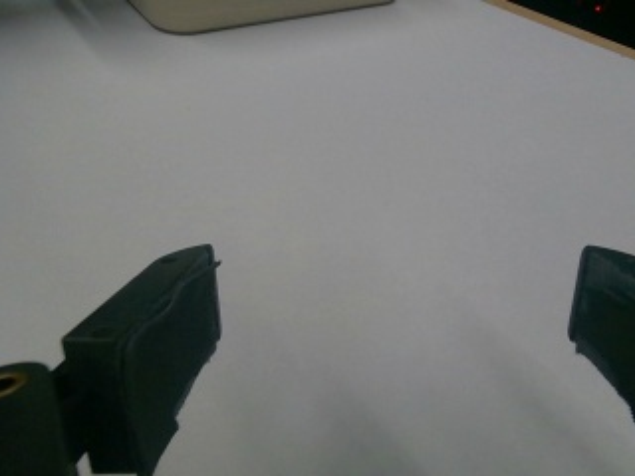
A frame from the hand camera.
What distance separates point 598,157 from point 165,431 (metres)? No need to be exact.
approx 0.28 m

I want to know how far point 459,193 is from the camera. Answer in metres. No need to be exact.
Around 0.22 m.

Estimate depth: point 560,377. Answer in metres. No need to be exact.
Looks like 0.15 m.

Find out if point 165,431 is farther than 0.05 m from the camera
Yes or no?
Yes.

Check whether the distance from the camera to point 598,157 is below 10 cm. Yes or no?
No.

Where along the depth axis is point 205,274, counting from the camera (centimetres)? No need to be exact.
9 cm or so.

